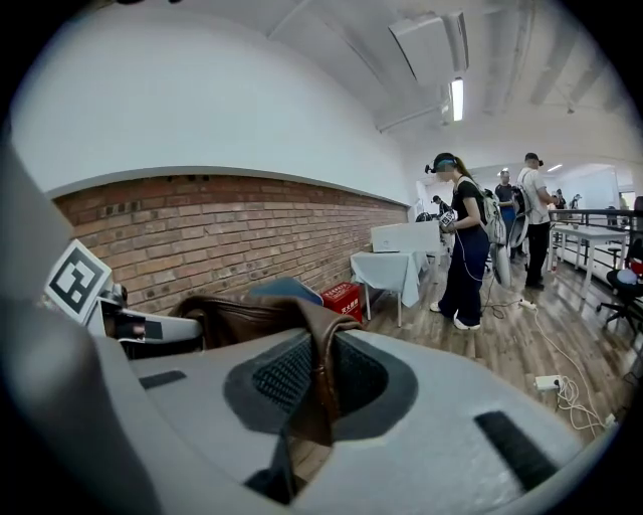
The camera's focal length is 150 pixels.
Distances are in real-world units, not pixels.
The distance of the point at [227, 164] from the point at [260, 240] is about 0.46 meters.
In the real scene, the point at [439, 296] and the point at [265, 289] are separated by 2.18 meters, point to point.
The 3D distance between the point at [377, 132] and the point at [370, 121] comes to 0.25 meters.
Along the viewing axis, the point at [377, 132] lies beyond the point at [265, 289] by 1.45 meters.
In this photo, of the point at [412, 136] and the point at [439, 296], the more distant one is the point at [412, 136].
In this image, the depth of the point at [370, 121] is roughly 2.03 meters.
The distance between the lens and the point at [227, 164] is 0.61 meters.
